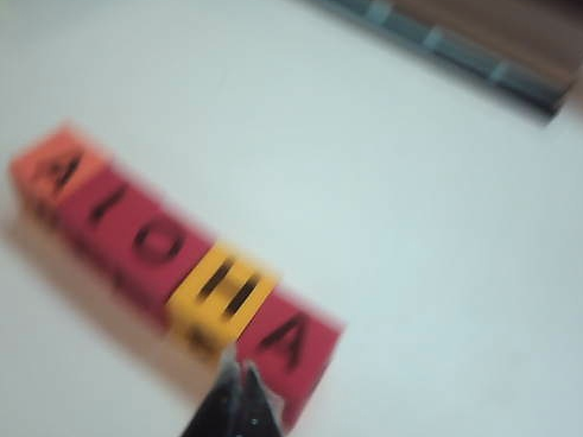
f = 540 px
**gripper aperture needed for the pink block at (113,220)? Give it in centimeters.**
5.5

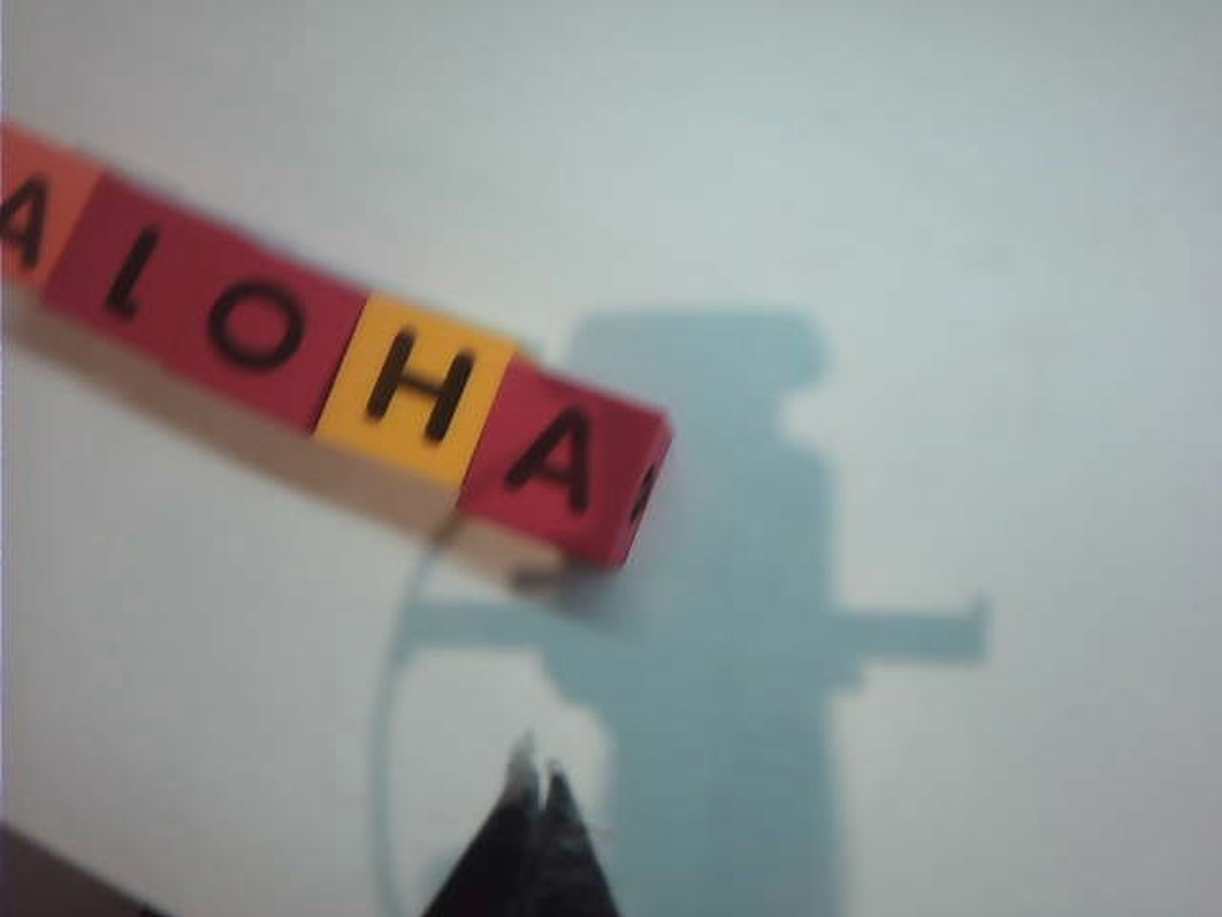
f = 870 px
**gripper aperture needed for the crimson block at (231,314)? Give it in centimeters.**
4.7

